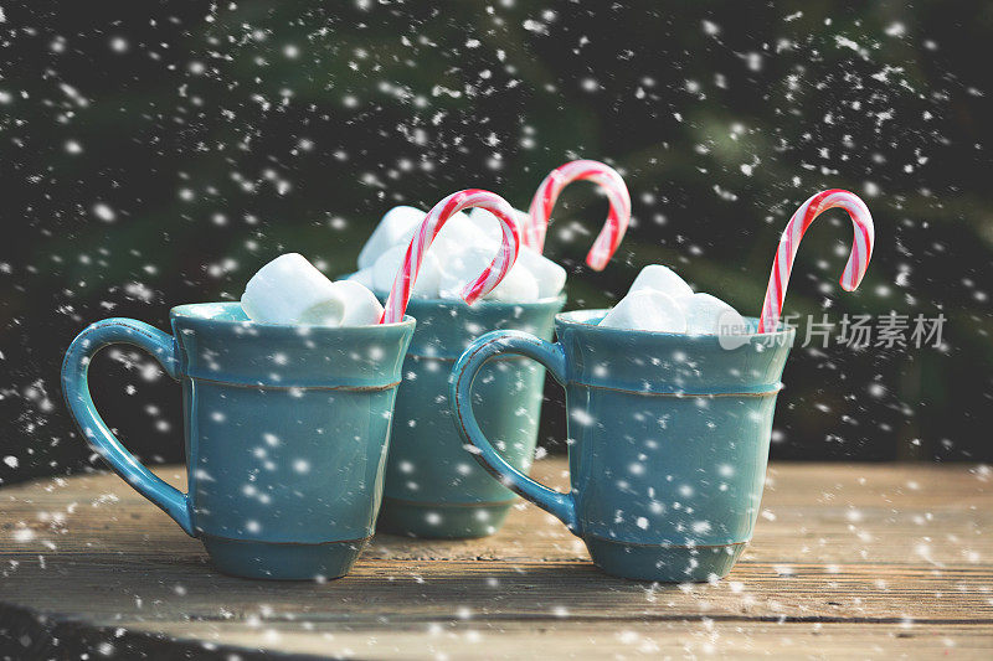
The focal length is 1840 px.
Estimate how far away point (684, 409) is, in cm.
69.2
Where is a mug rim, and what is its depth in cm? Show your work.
Location: (248, 323)
Opposite edges: (169, 313), (412, 325)
Span in pixels = sqrt((412 - 169)^2 + (325 - 313)^2) = 243 px
Real span ≈ 9.3 cm
Distance from the camera = focal length * real span / span in pixels = 1840 * 9.3 / 243 = 70.4 cm
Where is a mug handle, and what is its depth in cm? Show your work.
Location: (99, 427)
Opposite edges: (97, 323), (186, 533)
Span in pixels = sqrt((186 - 97)^2 + (533 - 323)^2) = 228 px
Real span ≈ 8.8 cm
Distance from the camera = focal length * real span / span in pixels = 1840 * 8.8 / 228 = 71.0 cm
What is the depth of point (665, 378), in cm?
68.9
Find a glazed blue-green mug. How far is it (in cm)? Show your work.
Location: (263, 434)
Opposite edges: (80, 335), (380, 499)
Span in pixels = sqrt((380 - 80)^2 + (499 - 335)^2) = 342 px
Real span ≈ 12.8 cm
Distance from the camera = focal length * real span / span in pixels = 1840 * 12.8 / 342 = 68.9 cm
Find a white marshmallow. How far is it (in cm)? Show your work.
Location: (292, 294)
Opposite edges: (245, 287), (345, 301)
Span in pixels = sqrt((345 - 245)^2 + (301 - 287)^2) = 101 px
Real span ≈ 3.8 cm
Distance from the camera = focal length * real span / span in pixels = 1840 * 3.8 / 101 = 69.2 cm
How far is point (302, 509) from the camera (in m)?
0.690
